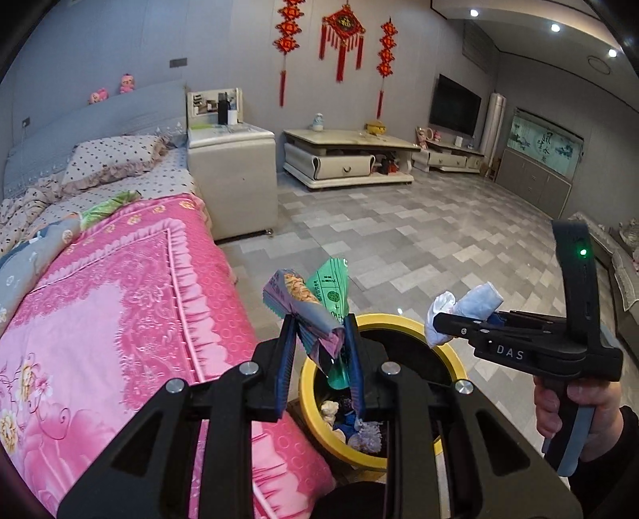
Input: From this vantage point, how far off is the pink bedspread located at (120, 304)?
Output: Around 0.32 meters
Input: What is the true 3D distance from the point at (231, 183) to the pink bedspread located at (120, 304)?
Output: Around 0.96 meters
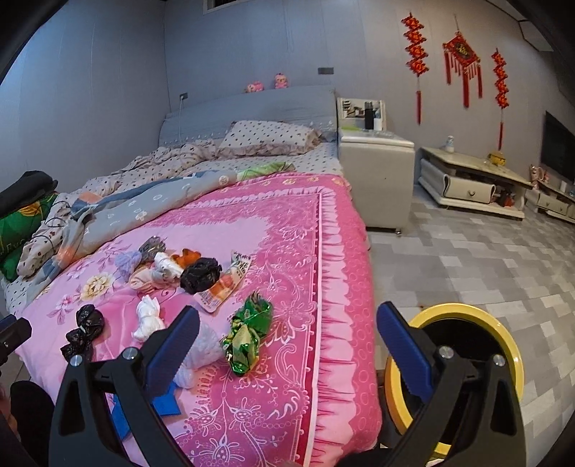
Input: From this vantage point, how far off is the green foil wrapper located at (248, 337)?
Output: Around 0.20 meters
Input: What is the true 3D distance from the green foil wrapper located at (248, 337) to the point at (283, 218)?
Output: Around 0.36 meters
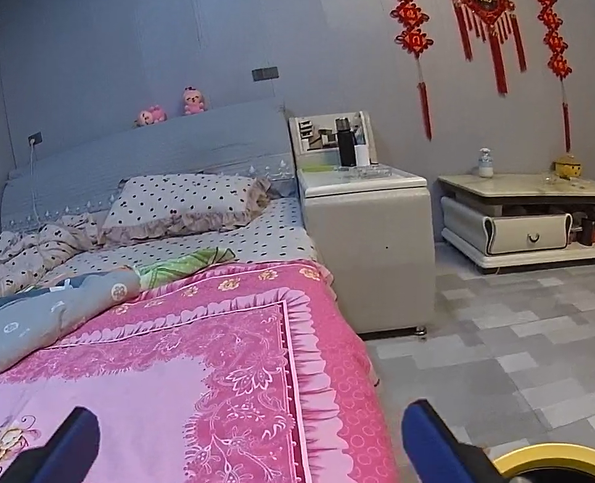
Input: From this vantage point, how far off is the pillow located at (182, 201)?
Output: Around 1.71 meters
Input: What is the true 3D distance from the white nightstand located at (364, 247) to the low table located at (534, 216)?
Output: Around 1.20 meters
